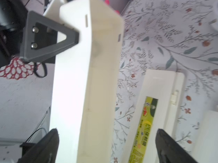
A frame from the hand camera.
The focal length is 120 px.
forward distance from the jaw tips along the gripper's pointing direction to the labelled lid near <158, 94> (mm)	160
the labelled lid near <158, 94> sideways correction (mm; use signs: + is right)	119
